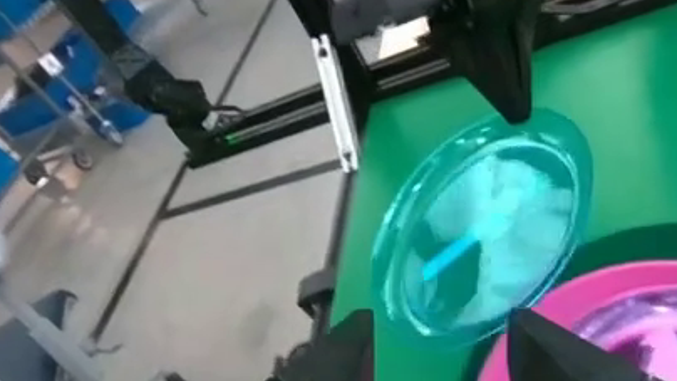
whats closer to the camera the spot at column 211, row 73 or the spot at column 337, row 349
=> The spot at column 337, row 349
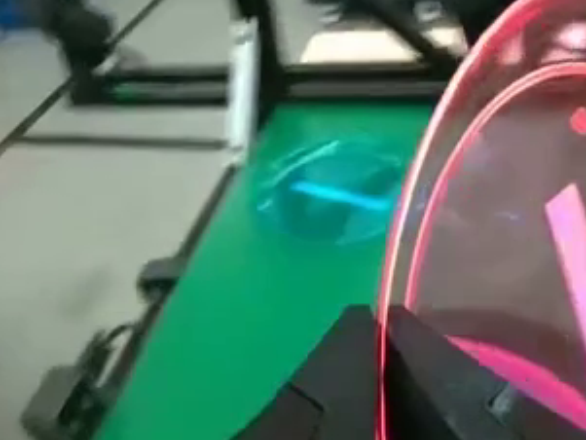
whats closer to the camera the spot at column 65, row 256 or the spot at column 462, row 333
=> The spot at column 462, row 333
